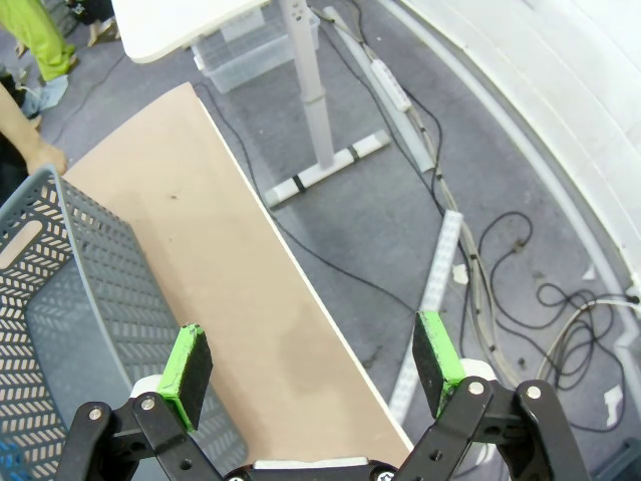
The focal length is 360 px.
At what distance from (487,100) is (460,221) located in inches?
22.17

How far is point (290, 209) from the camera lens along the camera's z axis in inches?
50.80

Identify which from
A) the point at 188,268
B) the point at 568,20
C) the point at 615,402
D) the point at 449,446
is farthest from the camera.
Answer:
the point at 615,402

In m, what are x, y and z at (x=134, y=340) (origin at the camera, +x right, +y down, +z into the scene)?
(-0.131, 0.070, 0.228)

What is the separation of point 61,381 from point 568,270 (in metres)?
1.430

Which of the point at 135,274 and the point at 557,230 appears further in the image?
the point at 557,230

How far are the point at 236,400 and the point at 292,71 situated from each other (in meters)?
1.453

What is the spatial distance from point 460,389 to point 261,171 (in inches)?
52.03

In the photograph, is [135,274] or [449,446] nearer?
[449,446]

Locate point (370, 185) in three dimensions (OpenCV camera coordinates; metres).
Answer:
(0.178, -0.196, 1.278)

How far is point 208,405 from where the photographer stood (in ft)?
0.870

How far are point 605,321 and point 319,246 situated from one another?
1.115 meters

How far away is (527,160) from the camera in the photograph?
1234mm

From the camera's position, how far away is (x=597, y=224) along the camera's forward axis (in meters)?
1.082

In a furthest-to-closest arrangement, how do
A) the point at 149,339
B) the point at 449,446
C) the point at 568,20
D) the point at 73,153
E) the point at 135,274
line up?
the point at 73,153
the point at 568,20
the point at 135,274
the point at 149,339
the point at 449,446

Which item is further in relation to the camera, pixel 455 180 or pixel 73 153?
pixel 73 153

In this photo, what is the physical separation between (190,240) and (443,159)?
3.730 feet

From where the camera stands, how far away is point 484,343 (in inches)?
42.53

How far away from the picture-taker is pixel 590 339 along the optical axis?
1.024 metres

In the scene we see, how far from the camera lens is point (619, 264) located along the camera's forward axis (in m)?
1.033

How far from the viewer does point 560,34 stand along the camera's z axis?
81.0cm

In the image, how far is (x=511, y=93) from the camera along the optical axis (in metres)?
1.222

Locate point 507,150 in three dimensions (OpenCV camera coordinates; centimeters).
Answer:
(72.1, -35.2, 125.5)
